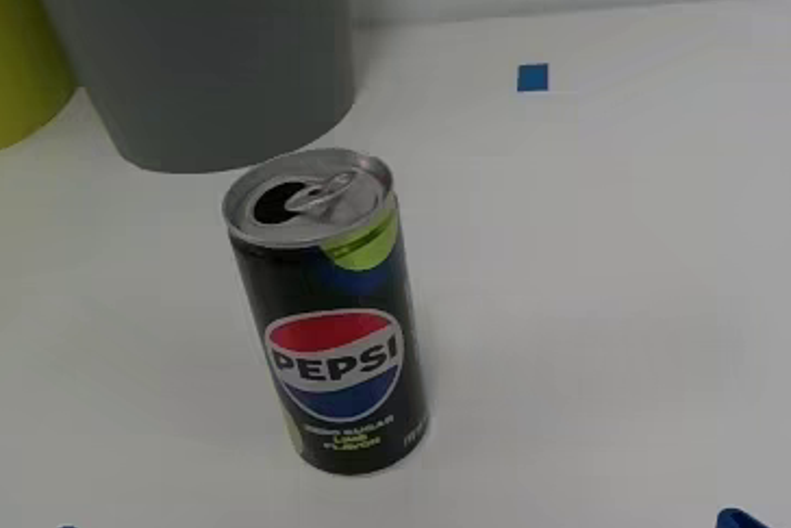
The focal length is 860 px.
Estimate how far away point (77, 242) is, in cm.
44.3
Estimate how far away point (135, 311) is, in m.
0.39
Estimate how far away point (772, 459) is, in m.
0.28
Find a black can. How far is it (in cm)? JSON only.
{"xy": [333, 311], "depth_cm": 25.1}
